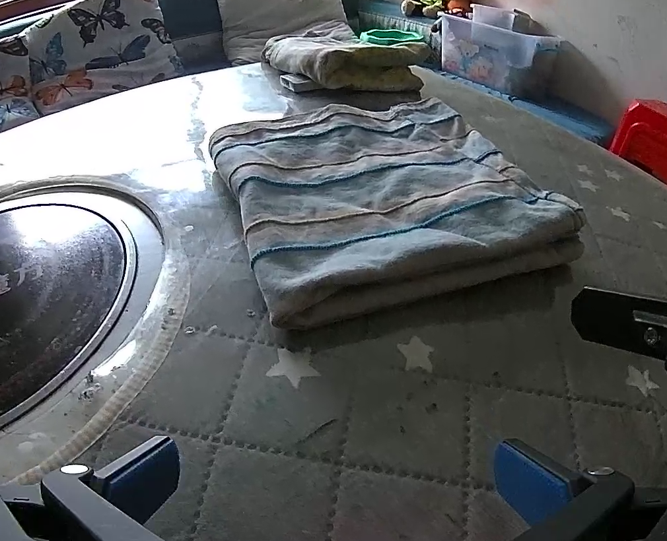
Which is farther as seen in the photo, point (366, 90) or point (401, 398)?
point (366, 90)

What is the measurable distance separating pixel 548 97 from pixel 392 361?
6.091ft

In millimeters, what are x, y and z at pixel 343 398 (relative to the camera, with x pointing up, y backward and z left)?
(-58, -216, -4)

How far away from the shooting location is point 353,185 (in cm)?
32.5

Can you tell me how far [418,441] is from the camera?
0.198 m

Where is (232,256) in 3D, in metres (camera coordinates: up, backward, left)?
(0.009, -0.297, 0.062)

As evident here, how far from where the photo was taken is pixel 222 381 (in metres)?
0.220

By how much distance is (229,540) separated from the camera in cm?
15.9

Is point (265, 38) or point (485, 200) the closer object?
point (485, 200)

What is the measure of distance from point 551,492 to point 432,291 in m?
0.175

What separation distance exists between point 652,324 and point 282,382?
159mm

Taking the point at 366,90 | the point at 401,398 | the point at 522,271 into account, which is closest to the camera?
the point at 401,398

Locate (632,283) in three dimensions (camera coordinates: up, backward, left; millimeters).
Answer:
(-4, -299, -210)

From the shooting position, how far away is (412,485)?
181 millimetres

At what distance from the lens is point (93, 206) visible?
35.1 centimetres

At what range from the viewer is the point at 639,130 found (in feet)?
4.006

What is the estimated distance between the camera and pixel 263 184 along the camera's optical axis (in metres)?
0.306

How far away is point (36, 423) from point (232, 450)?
0.331 ft

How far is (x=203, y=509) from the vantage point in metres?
0.168

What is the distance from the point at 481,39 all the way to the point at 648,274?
1654 millimetres

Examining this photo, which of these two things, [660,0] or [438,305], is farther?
[660,0]

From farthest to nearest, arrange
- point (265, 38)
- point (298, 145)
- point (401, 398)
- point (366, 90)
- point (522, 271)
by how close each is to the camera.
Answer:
point (265, 38) > point (366, 90) > point (298, 145) > point (522, 271) > point (401, 398)

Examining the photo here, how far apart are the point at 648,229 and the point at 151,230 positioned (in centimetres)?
40.1
